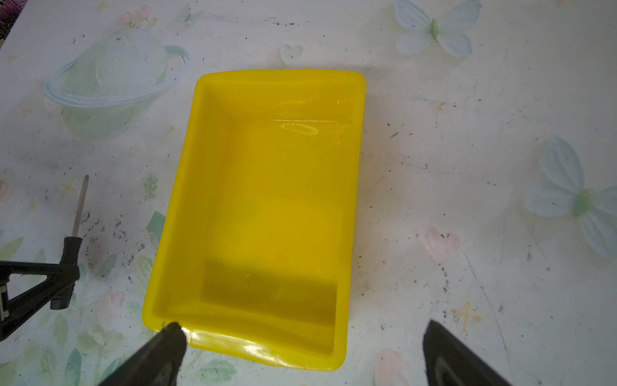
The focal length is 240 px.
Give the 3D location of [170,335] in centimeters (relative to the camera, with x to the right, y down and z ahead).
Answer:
(-4.8, 4.6, 8.3)

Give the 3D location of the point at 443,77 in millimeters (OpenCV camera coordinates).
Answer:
(164, -132, 300)

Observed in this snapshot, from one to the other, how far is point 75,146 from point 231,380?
15.77 inches

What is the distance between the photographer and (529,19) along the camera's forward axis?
300 mm

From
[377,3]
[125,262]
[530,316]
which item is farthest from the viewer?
[377,3]

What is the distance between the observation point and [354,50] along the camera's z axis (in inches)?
13.00

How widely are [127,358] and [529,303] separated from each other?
43.4 centimetres

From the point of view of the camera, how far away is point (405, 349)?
0.785 feet

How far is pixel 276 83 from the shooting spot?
9.99 inches

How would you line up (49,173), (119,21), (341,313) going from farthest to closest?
(119,21), (49,173), (341,313)

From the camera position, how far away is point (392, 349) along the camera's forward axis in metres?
0.241

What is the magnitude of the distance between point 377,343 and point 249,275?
0.492 ft

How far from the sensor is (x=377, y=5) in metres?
0.341

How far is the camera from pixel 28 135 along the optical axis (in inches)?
15.67

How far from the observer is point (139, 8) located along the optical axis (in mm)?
423

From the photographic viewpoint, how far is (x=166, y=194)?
326 millimetres

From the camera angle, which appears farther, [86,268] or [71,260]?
[86,268]

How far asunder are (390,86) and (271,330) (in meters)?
0.292

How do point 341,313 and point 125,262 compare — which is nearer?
point 341,313

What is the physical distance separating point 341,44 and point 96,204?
0.406 meters

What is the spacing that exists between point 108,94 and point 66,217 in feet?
0.626

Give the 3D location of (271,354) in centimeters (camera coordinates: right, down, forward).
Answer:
(-2.9, 11.7, 18.7)
